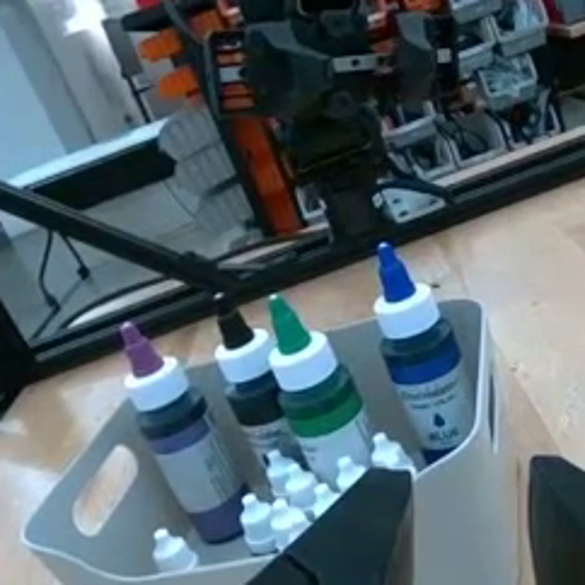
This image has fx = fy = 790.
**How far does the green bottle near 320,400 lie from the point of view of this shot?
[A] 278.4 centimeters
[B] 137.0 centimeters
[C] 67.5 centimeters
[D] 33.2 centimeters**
[D]

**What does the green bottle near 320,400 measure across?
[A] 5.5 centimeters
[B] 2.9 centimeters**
[B]

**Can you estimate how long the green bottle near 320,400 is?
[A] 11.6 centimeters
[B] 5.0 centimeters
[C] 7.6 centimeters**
[C]

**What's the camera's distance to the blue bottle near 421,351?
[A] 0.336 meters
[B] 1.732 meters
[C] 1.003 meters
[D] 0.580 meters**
[A]

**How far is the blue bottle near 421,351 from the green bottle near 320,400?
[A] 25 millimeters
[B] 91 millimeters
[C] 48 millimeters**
[C]

